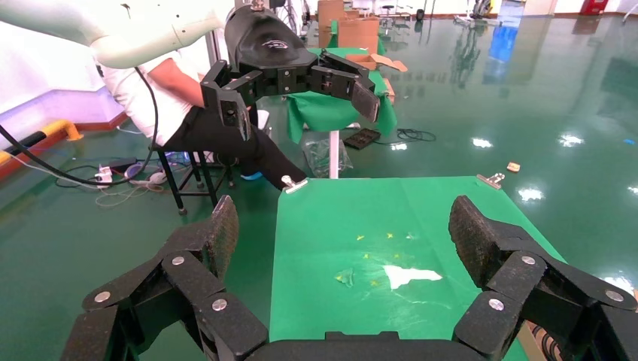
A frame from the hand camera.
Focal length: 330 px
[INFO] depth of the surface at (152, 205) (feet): 6
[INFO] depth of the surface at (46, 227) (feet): 6
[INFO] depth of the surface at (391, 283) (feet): 2
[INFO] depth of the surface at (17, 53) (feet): 7
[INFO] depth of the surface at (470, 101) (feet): 11
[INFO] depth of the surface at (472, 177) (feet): 3
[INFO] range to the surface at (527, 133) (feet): 9
